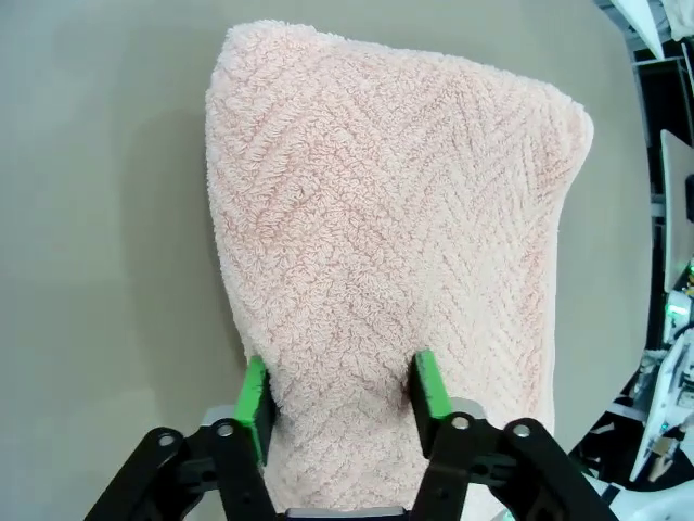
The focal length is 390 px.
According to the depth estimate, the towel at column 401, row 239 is 13 centimeters from the camera.
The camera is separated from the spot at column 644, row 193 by 50 centimeters.
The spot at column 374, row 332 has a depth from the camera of 13 centimeters.
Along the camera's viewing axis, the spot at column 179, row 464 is 9 centimeters out.
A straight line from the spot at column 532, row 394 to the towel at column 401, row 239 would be 14 centimeters long.
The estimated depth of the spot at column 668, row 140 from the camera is 103 centimeters.
